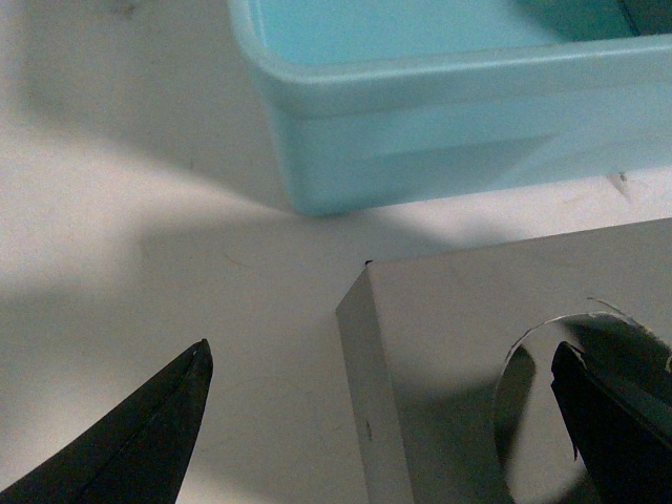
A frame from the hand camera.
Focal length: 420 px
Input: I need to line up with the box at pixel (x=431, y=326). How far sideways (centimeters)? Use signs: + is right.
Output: 1.2
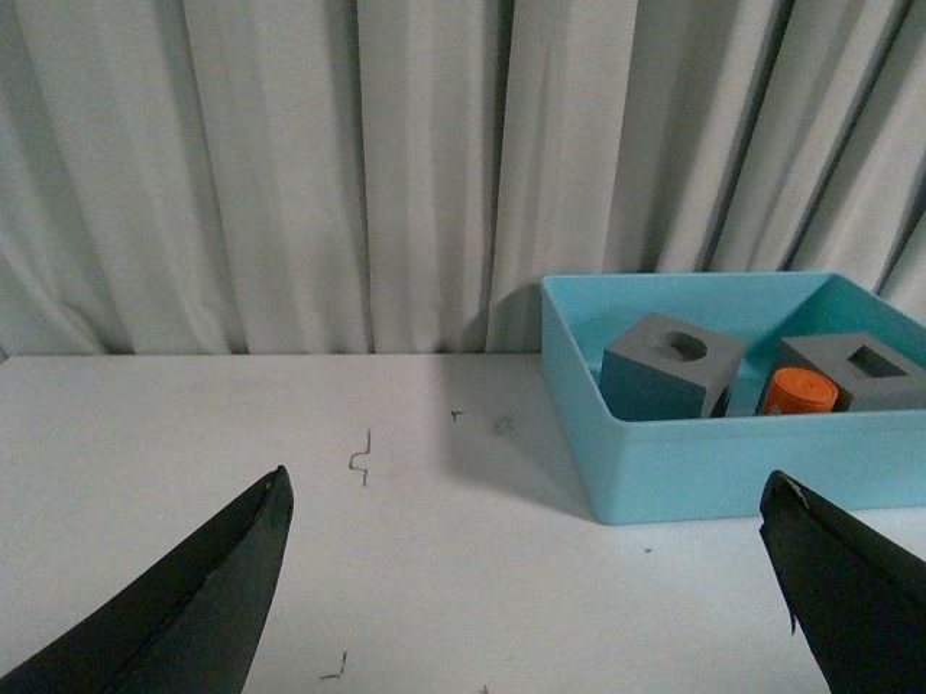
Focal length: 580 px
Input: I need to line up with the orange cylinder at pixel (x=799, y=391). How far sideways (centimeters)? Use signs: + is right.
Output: 24.6
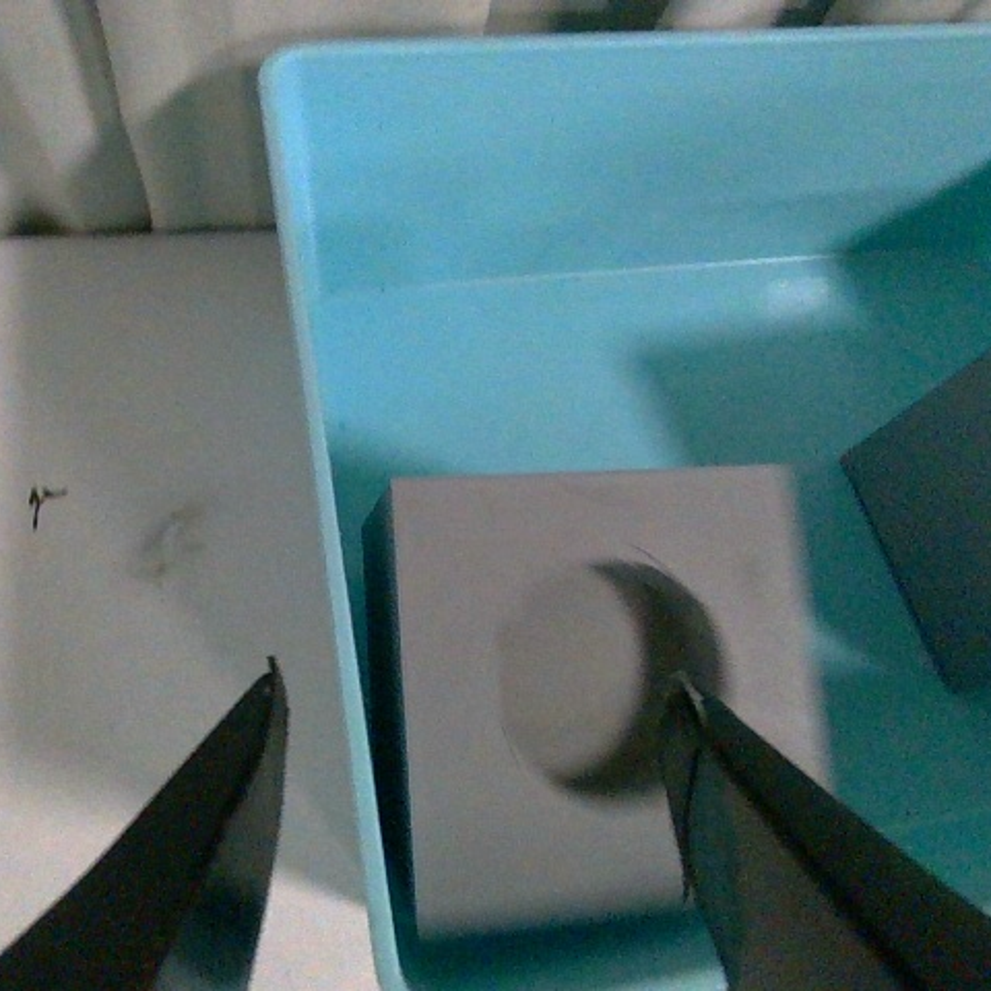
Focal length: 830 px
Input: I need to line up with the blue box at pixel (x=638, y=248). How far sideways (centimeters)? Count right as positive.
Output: 9.1
